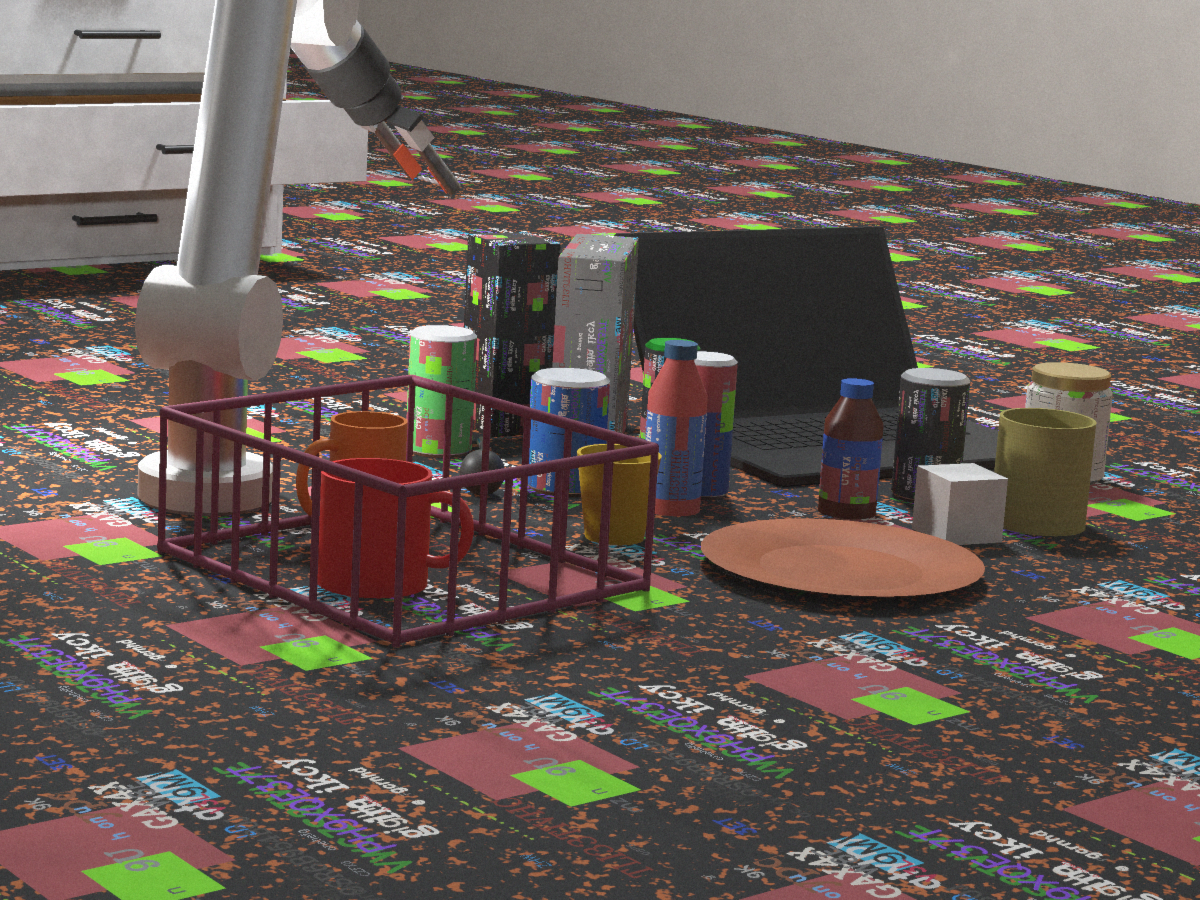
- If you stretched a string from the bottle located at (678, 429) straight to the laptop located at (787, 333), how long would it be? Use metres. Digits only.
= 0.49
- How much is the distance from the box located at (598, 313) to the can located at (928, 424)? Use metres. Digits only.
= 0.35
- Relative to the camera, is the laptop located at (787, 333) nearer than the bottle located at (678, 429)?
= Nope.
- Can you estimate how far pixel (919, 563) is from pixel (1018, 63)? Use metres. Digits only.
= 3.15
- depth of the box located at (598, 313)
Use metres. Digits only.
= 2.53
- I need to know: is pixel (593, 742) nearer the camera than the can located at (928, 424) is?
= Yep.
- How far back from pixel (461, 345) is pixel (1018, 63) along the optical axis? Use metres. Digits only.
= 2.70
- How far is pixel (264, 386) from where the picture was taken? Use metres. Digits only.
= 2.81
